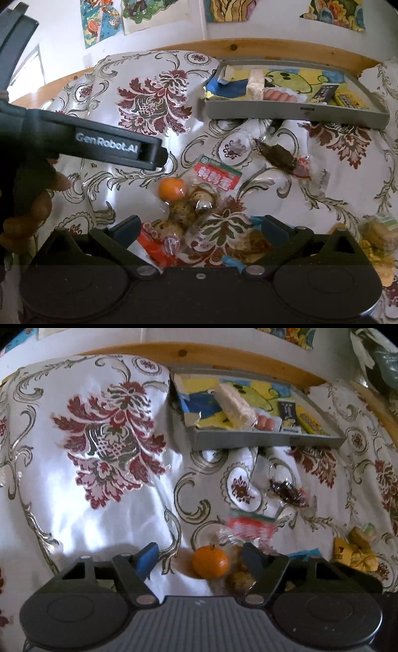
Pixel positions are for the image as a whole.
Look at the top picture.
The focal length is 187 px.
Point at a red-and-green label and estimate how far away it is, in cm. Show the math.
Position in the image: (219, 174)
Opposite edges: (196, 163), (237, 184)
Size in the image = √((237 − 196)² + (184 − 163)²) = 46 px
Actual size ≈ 6.0 cm
Distance = focal length × actual size ÷ size in the image = 187 × 6.0 ÷ 46 = 24.4 cm
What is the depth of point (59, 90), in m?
0.378
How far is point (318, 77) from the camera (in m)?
0.369
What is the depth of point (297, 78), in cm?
38.1
